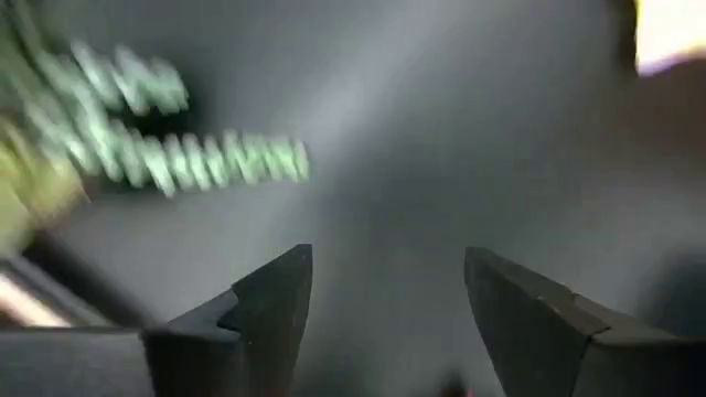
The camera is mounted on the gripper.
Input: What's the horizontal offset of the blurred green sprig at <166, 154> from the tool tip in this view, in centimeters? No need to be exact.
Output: Left: 12cm
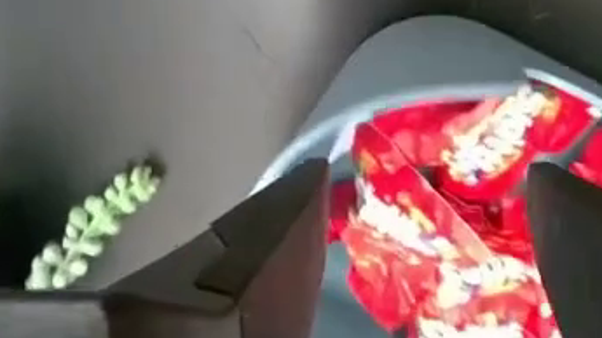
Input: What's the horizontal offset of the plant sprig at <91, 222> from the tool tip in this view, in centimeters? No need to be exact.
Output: Left: 16cm
